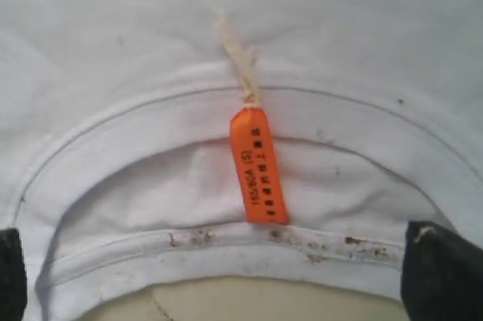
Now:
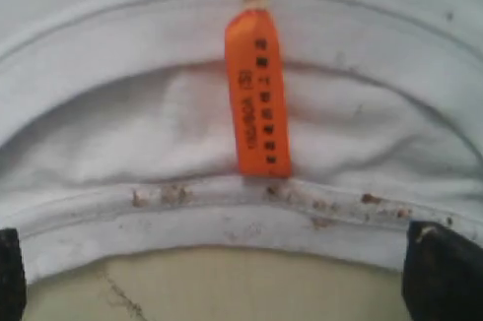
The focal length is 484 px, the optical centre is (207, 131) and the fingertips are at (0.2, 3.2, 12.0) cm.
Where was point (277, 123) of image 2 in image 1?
[273, 186]
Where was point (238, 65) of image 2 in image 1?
[240, 147]
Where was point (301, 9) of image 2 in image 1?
[288, 99]
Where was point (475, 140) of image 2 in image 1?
[430, 193]
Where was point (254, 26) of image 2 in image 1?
[250, 120]
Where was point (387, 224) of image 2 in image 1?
[368, 260]
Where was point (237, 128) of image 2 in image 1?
[243, 190]
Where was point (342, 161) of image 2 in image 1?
[327, 212]
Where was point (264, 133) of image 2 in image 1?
[264, 193]
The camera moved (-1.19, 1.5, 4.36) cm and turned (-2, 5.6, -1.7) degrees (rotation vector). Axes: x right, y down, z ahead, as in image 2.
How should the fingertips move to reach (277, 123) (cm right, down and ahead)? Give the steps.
Match in image 1: (273, 186)
Lens distortion: small
Without the rotation = (273, 186) rotated by (2, -5.6, 1.7) degrees = (224, 170)
Parallax in x = 224 − 277 = -53 px
Pixels from centre = 224 − 207 = 17 px
Depth = (focal length × move right − pixels from centre × move ahead) / parallax = (484 × (-1.19) − 17 × 4.36) / (-53) = (-575.96 − 74.12) / (-53) = -650.08 / (-53) = 12.3 cm
Right of the camera = (x − centre x) × depth / focal length = (277 − 207) × 12.3 / 484 = 1.8 cm
Down from the camera = (y − centre y) × depth / focal length = (123 − 131) × 12.3 / 484 = -0.2 cm
Offset = (right, down, depth) − fingertips = (1.8, -0.2, 12.3) − (0.2, 3.2, 12.0) = (1.6, -3.4, 0.3) cm
Between the fingers? no
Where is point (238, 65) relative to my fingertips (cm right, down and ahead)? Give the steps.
Match in image 1: (240, 147)
Lens distortion: small
Without the rotation = (240, 147) rotated by (2, -5.6, 1.7) degrees = (192, 130)
Parallax in y = 130 − 65 = 65 px
Pixels from centre = 130 − 131 = -1 px
Depth = (focal length × move down − pixels from centre × move ahead) / parallax = (484 × 1.5 − (-1) × 4.36) / 65 = (726 − (-4.36)) / 65 = 730.36 / 65 = 11.2 cm
Right of the camera = (x − centre x) × depth / focal length = (238 − 207) × 11.2 / 484 = 0.7 cm
Down from the camera = (y − centre y) × depth / focal length = (65 − 131) × 11.2 / 484 = -1.5 cm
Offset = (right, down, depth) − fingertips = (0.7, -1.5, 11.2) − (0.2, 3.2, 12.0) = (0.5, -4.7, -0.8) cm
Between the fingers? no
